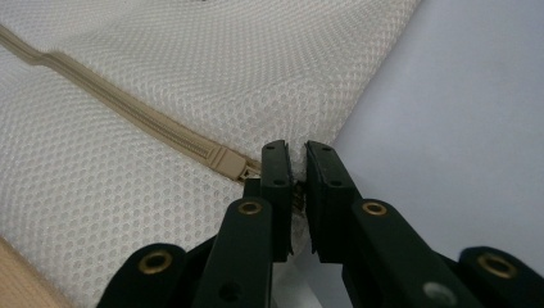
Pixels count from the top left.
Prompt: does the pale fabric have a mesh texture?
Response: yes, it's covered in a fine mesh pattern.

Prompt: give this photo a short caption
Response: robot gripper at a zipped white mesh bag

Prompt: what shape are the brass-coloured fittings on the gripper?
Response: they're round, like little rings.

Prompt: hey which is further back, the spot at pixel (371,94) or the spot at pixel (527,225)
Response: The spot at pixel (371,94)

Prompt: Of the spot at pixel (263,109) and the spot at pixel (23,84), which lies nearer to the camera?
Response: The spot at pixel (263,109)

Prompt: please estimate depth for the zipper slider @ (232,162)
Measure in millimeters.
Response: 122 millimetres

